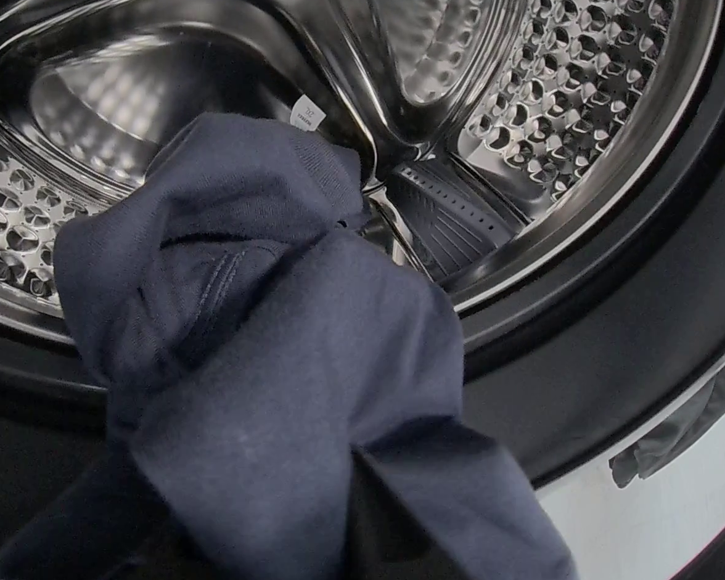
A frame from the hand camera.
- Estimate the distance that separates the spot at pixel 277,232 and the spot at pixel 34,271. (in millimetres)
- About 203 millimetres apart.
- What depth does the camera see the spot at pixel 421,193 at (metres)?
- About 0.277 metres from the camera.
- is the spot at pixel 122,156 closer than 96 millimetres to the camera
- No.
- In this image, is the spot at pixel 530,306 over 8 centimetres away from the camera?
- Yes.
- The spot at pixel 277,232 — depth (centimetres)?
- 9.2 centimetres.
